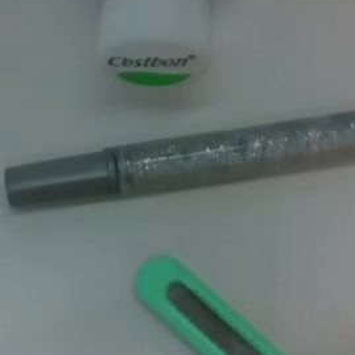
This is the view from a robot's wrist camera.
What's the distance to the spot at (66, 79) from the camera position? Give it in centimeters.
Roughly 25.1 centimeters from the viewpoint.
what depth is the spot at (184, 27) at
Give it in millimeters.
I'd say 222 millimeters.
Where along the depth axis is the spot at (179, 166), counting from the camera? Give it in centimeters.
23.3 centimeters from the camera.
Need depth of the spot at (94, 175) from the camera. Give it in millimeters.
Estimated at 228 millimeters.
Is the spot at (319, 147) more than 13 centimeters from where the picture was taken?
Yes
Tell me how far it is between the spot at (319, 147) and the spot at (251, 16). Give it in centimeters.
Approximately 5.4 centimeters.
